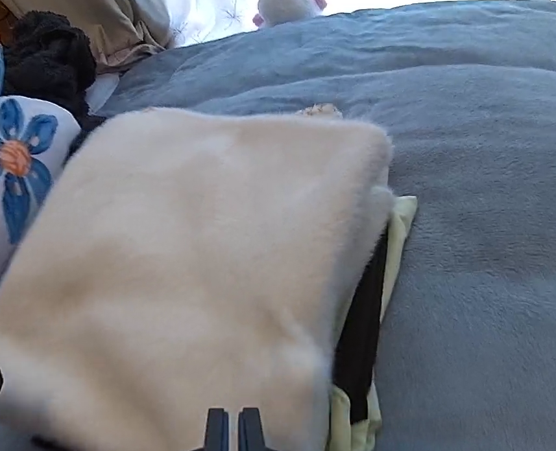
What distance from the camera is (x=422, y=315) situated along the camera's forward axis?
0.810 feet

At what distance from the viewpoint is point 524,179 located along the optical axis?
290 mm

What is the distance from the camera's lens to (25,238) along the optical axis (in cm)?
28.8

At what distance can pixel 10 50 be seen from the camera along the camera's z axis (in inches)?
27.01

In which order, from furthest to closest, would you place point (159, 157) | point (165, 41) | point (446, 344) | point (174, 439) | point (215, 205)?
point (165, 41) > point (159, 157) > point (215, 205) > point (446, 344) > point (174, 439)

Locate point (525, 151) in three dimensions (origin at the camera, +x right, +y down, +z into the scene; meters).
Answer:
(0.223, -0.080, 0.309)

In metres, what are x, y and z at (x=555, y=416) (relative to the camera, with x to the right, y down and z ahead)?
(0.164, 0.095, 0.168)

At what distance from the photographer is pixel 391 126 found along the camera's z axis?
0.395 metres

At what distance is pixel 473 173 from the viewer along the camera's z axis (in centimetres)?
31.3

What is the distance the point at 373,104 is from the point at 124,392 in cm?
39.4

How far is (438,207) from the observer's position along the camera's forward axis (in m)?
0.304

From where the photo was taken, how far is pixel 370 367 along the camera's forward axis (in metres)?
0.217

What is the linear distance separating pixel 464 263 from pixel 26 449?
1.325 ft

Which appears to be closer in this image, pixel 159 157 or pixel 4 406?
pixel 4 406

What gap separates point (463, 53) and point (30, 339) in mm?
598

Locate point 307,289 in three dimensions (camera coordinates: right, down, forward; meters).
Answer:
(0.015, 0.032, 0.199)

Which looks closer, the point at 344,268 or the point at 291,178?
the point at 344,268

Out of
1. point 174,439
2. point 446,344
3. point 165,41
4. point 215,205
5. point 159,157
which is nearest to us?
point 174,439

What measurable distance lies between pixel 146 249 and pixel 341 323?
13.5 cm

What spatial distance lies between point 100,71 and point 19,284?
2.845 ft

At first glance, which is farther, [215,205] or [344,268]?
[215,205]

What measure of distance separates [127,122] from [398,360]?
12.47 inches

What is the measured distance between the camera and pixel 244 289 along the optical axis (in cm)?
21.0
